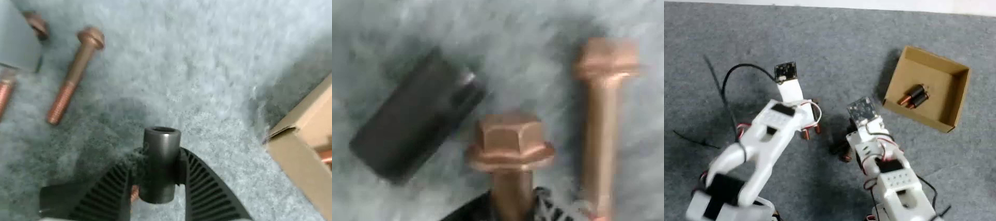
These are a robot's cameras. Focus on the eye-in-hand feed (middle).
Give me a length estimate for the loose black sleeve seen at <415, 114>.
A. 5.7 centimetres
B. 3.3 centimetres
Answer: B.
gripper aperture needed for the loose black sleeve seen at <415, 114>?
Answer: 1.7 centimetres.
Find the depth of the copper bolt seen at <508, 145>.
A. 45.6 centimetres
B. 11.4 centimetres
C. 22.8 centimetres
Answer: B.
